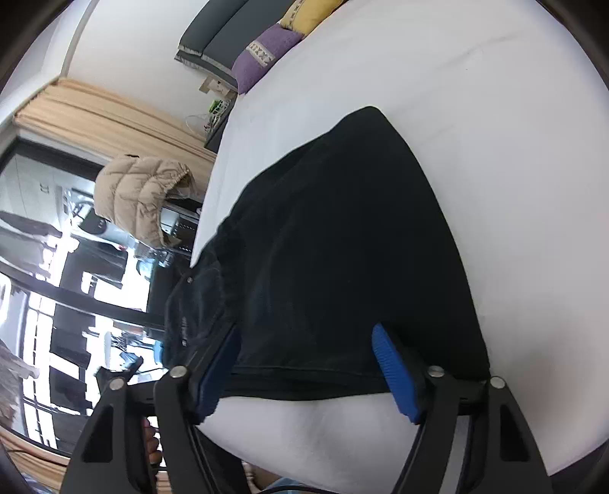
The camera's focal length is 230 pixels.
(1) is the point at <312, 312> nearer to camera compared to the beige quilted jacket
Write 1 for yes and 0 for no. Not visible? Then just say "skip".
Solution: 1
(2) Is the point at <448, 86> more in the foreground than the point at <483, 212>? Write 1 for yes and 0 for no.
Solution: 0
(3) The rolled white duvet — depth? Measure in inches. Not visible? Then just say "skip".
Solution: skip
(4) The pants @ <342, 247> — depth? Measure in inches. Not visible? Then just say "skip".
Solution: 6.4
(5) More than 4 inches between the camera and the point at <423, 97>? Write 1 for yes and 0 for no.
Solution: 1
